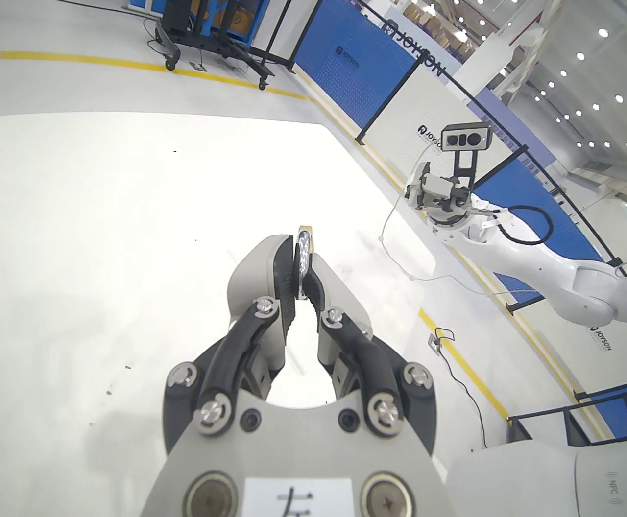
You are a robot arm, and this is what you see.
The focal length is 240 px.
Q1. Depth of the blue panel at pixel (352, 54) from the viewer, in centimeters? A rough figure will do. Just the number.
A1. 274

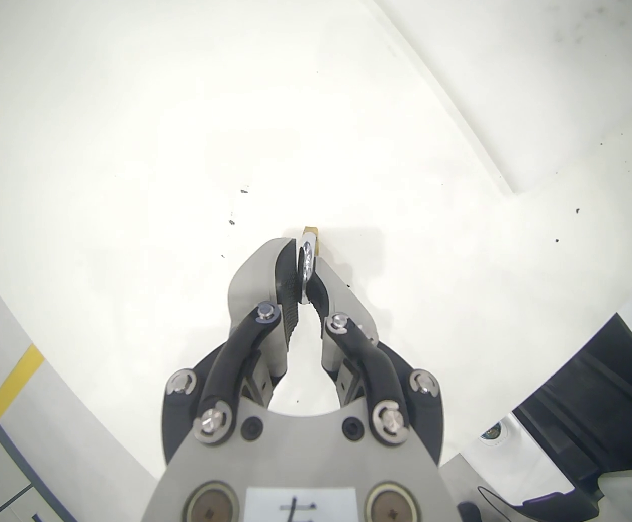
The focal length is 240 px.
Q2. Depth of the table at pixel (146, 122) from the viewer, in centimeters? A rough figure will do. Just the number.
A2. 17

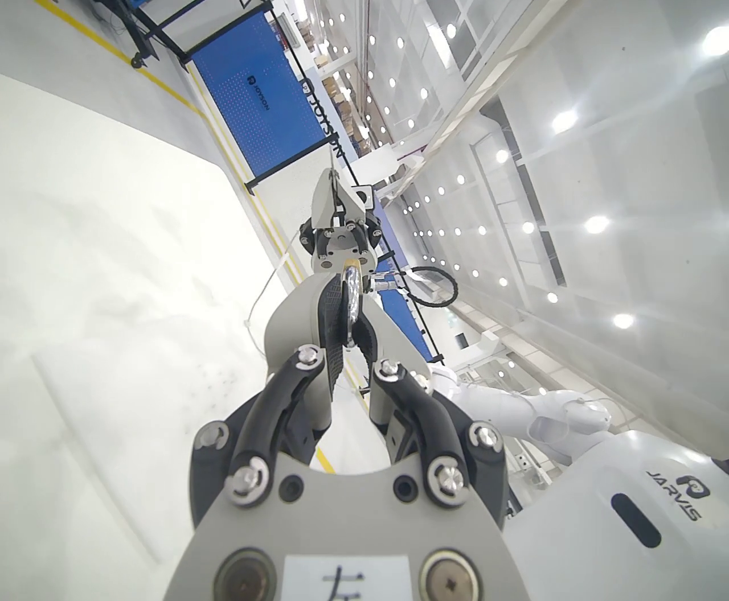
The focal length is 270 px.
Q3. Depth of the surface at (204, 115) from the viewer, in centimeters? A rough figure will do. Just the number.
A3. 278

